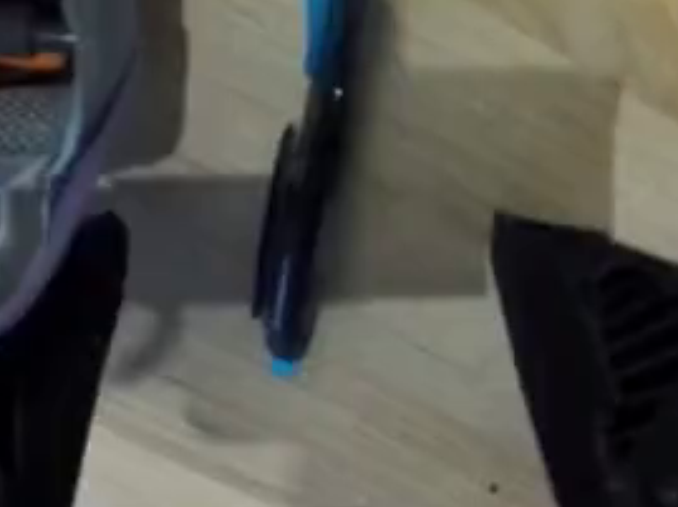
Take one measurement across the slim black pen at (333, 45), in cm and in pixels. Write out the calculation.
True size ~ 1.3 cm
Endpoints: (305, 40), (364, 52)
Apparent size = sqrt((364 - 305)**2 + (52 - 40)**2) = 60 px
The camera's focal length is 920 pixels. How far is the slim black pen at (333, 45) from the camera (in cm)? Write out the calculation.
Depth = focal length * true size / apparent size = 920 * 1.3 / 60 = 19.9 cm
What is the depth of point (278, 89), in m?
0.20
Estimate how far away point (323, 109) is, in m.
0.20
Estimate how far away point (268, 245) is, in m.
0.21
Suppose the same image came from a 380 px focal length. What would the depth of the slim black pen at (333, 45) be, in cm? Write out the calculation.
Depth = focal length * true size / apparent size = 380 * 1.3 / 60 = 8.2 cm
